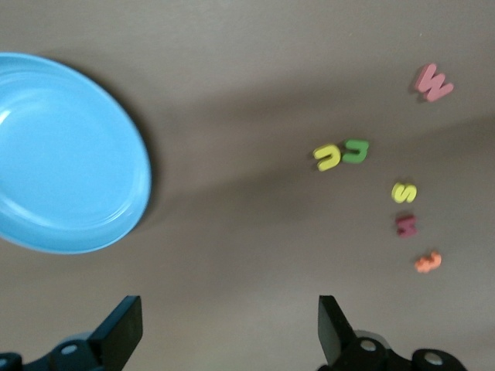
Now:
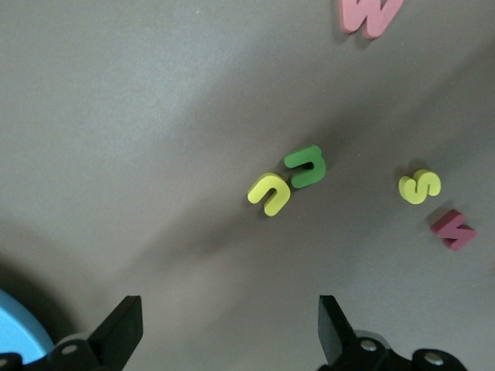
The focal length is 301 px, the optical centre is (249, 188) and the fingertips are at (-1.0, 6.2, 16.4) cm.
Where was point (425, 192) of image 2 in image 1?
[405, 197]
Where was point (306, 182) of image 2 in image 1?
[350, 161]
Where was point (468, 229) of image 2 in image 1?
[413, 229]
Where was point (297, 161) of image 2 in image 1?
[353, 146]
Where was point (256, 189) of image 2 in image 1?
[322, 151]
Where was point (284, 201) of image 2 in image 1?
[332, 165]
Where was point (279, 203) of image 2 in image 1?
[329, 165]
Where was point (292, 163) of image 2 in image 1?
[349, 146]
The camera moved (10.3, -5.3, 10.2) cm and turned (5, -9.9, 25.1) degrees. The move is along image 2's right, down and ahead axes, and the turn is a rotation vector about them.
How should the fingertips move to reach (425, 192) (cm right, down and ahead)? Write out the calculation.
Same point in image 1: (405, 197)
Lens distortion: small
Without the rotation = (405, 197) rotated by (-5, 9.9, -25.1) degrees = (469, 138)
Disparity in y = 138 - 192 = -54 px
Pixels from centre = 138 - 188 = -50 px
Depth = (focal length * move down - pixels from centre * move ahead) / disparity = (301 * (-5.3) - (-50) * 10.2) / (-54) = (-1595.3 - (-510)) / (-54) = -1085.3 / (-54) = 20.1 cm
Right of the camera = (x - centre x) * depth / focal length = (425 - 249) * 20.1 / 301 = 11.8 cm
Down from the camera = (y - centre y) * depth / focal length = (192 - 188) * 20.1 / 301 = 0.3 cm
From the fingertips = (right, down, depth) - fingertips = (11.8, 0.3, 20.1) - (-1.0, 6.2, 16.4) = (12.8, -5.9, 3.7) cm
Between the fingers? no
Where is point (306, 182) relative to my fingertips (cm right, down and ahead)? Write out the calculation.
Same point in image 1: (350, 161)
Lens distortion: small
Without the rotation = (350, 161) rotated by (-5, 9.9, -25.1) degrees = (392, 131)
Disparity in x = 392 - 306 = 86 px
Pixels from centre = 392 - 249 = 143 px
Depth = (focal length * move right - pixels from centre * move ahead) / disparity = (301 * 10.3 - 143 * 10.2) / 86 = (3100.3 - 1458.6) / 86 = 1641.7 / 86 = 19.1 cm
Right of the camera = (x - centre x) * depth / focal length = (306 - 249) * 19.1 / 301 = 3.6 cm
Down from the camera = (y - centre y) * depth / focal length = (182 - 188) * 19.1 / 301 = -0.4 cm
From the fingertips = (right, down, depth) - fingertips = (3.6, -0.4, 19.1) - (-1.0, 6.2, 16.4) = (4.6, -6.6, 2.7) cm
Between the fingers? no
